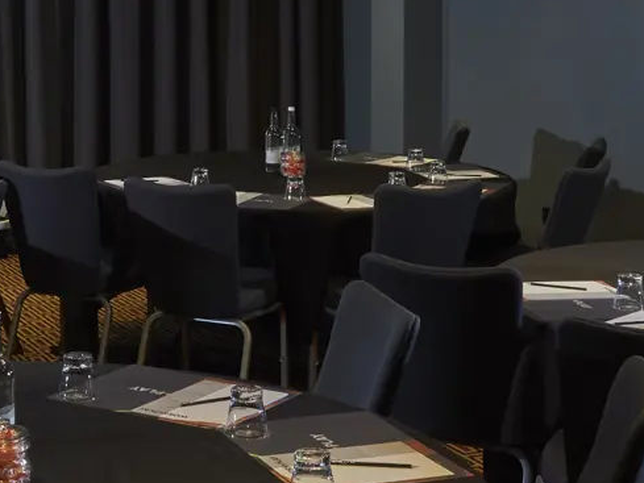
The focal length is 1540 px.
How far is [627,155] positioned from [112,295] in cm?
314

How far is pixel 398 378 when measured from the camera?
113 inches

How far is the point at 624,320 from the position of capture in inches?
144

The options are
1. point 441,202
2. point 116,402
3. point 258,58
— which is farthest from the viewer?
point 258,58

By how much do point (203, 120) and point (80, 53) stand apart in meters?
0.85

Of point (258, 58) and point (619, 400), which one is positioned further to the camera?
point (258, 58)

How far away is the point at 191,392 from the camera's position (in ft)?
9.27

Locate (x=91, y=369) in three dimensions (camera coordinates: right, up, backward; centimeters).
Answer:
(-43, -24, -285)

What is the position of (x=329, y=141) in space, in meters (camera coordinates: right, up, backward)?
(0.04, 0.61, -9.49)

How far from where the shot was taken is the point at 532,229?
841cm

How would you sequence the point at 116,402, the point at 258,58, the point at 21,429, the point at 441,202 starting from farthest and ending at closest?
the point at 258,58 → the point at 441,202 → the point at 116,402 → the point at 21,429

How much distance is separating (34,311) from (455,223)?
9.20ft

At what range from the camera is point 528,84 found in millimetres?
8296

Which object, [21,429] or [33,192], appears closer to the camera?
[21,429]

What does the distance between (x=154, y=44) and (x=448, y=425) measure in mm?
5584

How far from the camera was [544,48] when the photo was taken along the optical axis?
815 centimetres

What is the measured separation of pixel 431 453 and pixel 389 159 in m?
4.31

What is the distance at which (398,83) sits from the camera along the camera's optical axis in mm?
8838

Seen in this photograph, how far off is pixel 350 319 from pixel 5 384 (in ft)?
3.29

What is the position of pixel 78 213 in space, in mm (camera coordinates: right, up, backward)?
(-868, 97, -5452)

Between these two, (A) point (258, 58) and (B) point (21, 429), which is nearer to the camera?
(B) point (21, 429)

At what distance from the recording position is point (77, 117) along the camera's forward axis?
877cm

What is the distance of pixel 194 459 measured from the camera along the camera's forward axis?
2.41 m
